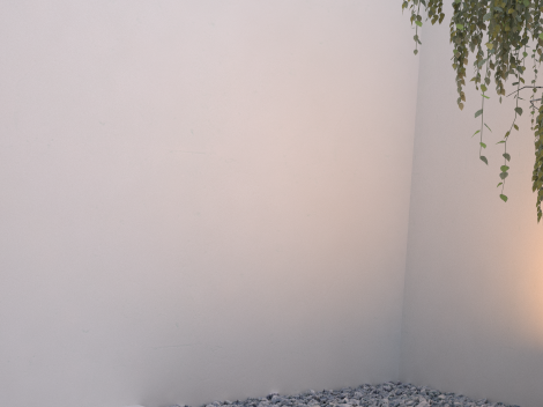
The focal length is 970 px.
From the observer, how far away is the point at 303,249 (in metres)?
5.04

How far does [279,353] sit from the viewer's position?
4.98 m

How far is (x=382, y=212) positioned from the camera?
17.4 ft

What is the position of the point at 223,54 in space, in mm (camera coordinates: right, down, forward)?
(-215, -694, 4781)

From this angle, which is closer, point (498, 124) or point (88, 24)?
point (88, 24)

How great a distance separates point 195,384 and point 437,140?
175 centimetres

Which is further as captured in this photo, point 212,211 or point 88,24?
point 212,211

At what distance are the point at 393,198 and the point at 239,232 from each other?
950 mm

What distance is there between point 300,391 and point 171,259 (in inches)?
39.0

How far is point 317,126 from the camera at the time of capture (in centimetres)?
507

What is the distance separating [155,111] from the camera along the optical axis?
181 inches

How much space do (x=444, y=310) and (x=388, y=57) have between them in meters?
1.41

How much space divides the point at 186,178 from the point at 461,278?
4.83 feet

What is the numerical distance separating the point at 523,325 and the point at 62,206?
84.0 inches

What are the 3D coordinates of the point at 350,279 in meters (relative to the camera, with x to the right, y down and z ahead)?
(0.42, 0.40, 5.21)

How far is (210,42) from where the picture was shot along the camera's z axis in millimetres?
4743

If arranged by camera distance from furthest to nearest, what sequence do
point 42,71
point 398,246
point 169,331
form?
point 398,246
point 169,331
point 42,71

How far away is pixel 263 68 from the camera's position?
16.1 ft

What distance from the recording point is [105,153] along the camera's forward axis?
14.7 feet

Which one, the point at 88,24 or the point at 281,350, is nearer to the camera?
the point at 88,24

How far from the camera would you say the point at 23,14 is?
169 inches

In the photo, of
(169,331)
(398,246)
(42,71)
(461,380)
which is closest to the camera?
(42,71)

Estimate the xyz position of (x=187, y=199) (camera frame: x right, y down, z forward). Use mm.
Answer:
(-353, -19, 4698)
